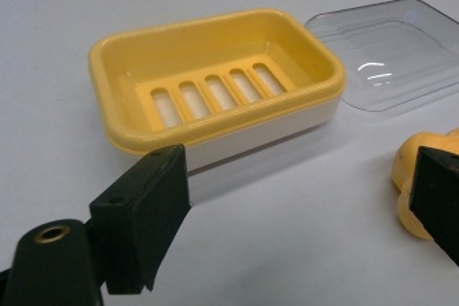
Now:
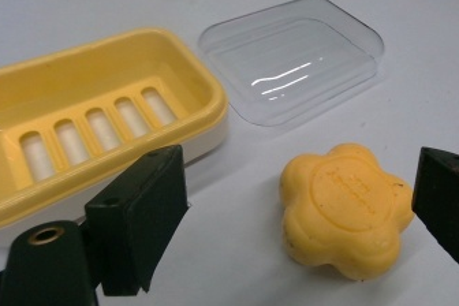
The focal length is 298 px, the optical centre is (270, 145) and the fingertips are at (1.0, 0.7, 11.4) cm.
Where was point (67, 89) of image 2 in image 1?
[193, 55]
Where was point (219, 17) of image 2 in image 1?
[315, 12]
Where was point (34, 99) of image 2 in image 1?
[166, 59]
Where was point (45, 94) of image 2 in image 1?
[175, 57]
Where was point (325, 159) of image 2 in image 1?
[449, 137]
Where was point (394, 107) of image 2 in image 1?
out of view
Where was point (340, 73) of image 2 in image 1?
[436, 72]
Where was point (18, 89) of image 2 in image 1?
[157, 48]
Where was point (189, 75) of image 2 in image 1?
[305, 54]
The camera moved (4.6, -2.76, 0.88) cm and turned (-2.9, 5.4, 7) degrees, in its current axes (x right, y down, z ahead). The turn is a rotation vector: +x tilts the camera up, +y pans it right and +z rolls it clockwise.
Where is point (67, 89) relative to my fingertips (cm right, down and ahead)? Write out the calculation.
Same point in image 1: (193, 55)
Lens distortion: small
Without the rotation = (193, 55) rotated by (2.9, -5.4, -7) degrees = (149, 48)
Disparity in x = 149 - 67 = 82 px
Pixels from centre = 149 - 270 = -121 px
Depth = (focal length × move right - pixels from centre × move ahead) / disparity = (298 × 4.6 - (-121) × 0.88) / 82 = (1370.8 - (-106.48)) / 82 = 1477.28 / 82 = 18.0 cm
Right of the camera = (x - centre x) × depth / focal length = (67 - 270) × 18.0 / 298 = -12.3 cm
Down from the camera = (y - centre y) × depth / focal length = (89 - 145) × 18.0 / 298 = -3.4 cm
Offset = (right, down, depth) - fingertips = (-12.3, -3.4, 18.0) - (1.0, 0.7, 11.4) = (-13.3, -4.1, 6.6) cm
If I closed now, would that point be between the fingertips? no
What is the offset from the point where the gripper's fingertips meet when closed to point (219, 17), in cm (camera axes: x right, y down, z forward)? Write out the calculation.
Same point in image 1: (315, 12)
Lens distortion: small
Without the rotation = (315, 12) rotated by (2.9, -5.4, -7) degrees = (270, -8)
Disparity in x = 270 - 219 = 51 px
Pixels from centre = 270 - 270 = 0 px
Depth = (focal length × move right - pixels from centre × move ahead) / disparity = (298 × 4.6 - 0 × 0.88) / 51 = (1370.8 - 0) / 51 = 1370.8 / 51 = 26.9 cm
Right of the camera ≈ -4.7 cm
Down from the camera ≈ -11.7 cm
Offset = (right, down, depth) - fingertips = (-4.7, -11.7, 26.9) - (1.0, 0.7, 11.4) = (-5.7, -12.4, 15.5) cm
If I closed now, would that point be between the fingertips? no
